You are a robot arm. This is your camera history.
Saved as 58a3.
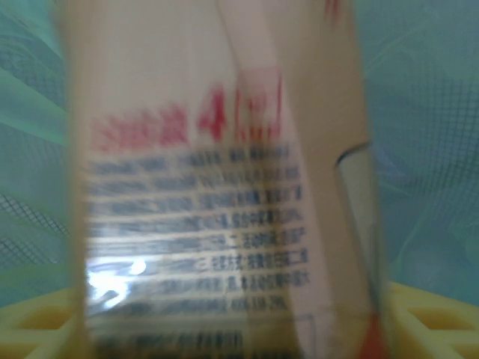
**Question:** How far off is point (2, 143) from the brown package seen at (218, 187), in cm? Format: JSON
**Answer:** {"estimate_cm": 18.8}

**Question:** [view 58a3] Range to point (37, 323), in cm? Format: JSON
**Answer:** {"estimate_cm": 6.7}

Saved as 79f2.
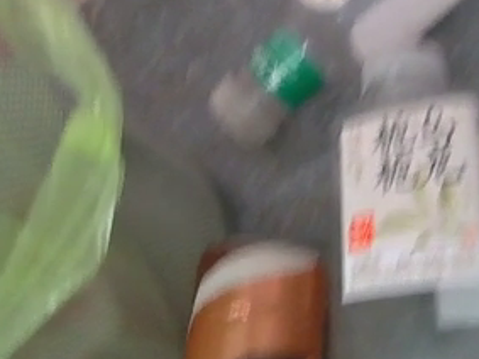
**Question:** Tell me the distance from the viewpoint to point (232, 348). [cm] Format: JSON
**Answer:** {"estimate_cm": 27.6}

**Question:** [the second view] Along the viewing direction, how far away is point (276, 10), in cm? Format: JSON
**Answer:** {"estimate_cm": 43.4}

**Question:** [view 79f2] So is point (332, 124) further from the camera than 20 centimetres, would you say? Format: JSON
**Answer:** {"estimate": true}

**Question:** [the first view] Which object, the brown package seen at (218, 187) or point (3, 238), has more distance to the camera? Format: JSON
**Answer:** {"estimate": "point (3, 238)"}

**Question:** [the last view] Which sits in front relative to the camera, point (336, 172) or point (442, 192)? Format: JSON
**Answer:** {"estimate": "point (442, 192)"}

